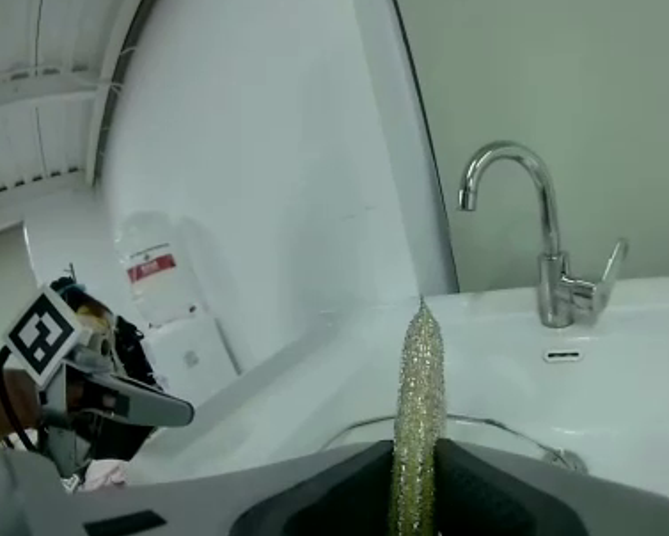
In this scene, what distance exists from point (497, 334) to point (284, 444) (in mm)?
339

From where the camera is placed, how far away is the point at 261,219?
79.7 cm

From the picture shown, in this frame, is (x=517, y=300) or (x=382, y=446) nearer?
(x=382, y=446)

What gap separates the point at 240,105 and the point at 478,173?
768mm

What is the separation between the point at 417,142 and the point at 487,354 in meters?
0.473

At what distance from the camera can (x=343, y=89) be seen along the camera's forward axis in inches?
20.81

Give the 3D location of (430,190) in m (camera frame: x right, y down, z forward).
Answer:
(0.207, -0.180, 0.576)

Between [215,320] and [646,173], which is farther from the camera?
[215,320]

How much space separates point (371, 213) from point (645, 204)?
553mm

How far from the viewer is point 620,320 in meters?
0.232

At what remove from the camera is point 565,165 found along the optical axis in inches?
15.44

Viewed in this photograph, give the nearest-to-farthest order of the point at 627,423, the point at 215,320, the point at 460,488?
the point at 460,488 < the point at 627,423 < the point at 215,320

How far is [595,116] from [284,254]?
0.789 m

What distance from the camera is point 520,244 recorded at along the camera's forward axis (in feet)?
1.571

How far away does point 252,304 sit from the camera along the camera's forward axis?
94.3 centimetres

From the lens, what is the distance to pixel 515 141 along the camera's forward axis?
0.450m

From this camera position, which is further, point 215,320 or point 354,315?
point 215,320

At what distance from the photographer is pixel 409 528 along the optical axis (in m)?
0.064

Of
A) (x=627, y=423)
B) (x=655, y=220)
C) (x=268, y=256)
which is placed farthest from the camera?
(x=268, y=256)

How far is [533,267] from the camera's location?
0.467 m

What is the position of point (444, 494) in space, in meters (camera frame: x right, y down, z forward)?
(0.034, 0.080, 0.069)

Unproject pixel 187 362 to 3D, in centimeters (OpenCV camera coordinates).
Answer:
(-62.8, 36.7, 106.8)

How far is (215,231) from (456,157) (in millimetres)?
844
